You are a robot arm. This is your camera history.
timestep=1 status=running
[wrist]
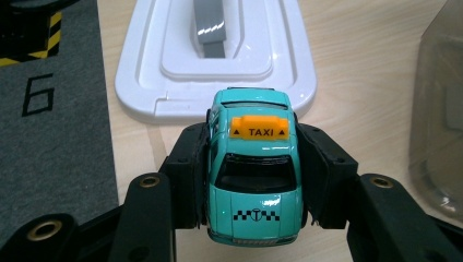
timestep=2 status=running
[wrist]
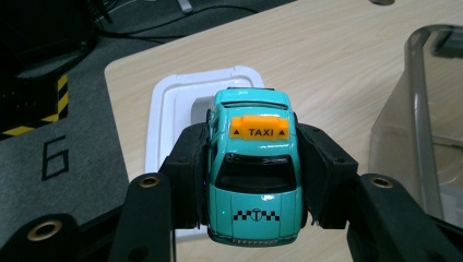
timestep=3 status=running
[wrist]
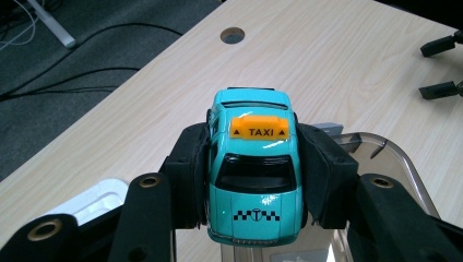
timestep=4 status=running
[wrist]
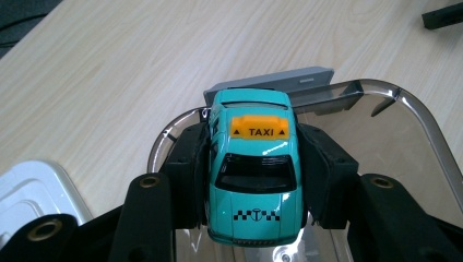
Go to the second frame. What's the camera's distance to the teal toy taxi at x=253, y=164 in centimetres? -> 8.7
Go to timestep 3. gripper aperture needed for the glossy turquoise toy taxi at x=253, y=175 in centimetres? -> 3.4
